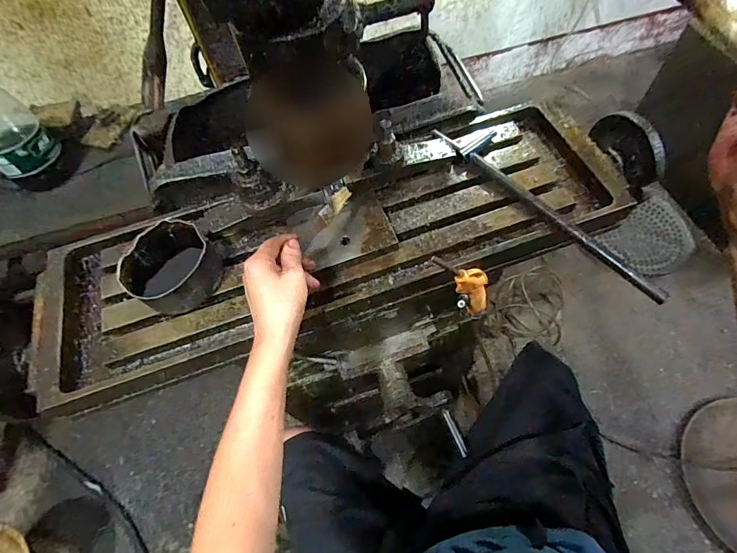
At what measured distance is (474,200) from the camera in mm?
562

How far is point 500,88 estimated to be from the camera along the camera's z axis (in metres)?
1.97

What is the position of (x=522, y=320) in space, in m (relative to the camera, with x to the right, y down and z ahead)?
(0.533, 0.151, 1.367)

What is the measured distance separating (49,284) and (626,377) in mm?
1486

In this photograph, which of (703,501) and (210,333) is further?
(703,501)

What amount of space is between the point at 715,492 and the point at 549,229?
112.3 cm

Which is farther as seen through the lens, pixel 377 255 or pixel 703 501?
pixel 703 501

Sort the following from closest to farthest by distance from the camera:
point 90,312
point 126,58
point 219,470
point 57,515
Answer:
point 219,470 → point 90,312 → point 57,515 → point 126,58

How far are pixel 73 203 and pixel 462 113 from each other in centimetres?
126.8

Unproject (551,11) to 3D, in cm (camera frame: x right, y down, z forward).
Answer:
(78.6, -113.4, 169.3)

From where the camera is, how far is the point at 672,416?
1.18m

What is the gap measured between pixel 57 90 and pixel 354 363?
5.107 ft

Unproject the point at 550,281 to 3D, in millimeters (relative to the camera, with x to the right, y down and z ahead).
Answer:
(658, 17, 1418)

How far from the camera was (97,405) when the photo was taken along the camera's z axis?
1.696ft

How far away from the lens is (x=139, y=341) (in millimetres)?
506

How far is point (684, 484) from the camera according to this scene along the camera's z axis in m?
1.12

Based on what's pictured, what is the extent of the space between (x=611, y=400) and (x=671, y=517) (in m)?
0.33

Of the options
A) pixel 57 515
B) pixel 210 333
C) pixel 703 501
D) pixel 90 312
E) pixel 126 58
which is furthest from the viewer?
pixel 126 58

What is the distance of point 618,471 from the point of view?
1170mm

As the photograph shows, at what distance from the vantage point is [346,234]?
52.7 centimetres

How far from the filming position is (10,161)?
114.0 centimetres

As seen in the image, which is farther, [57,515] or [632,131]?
[57,515]

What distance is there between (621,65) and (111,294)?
234.0 centimetres
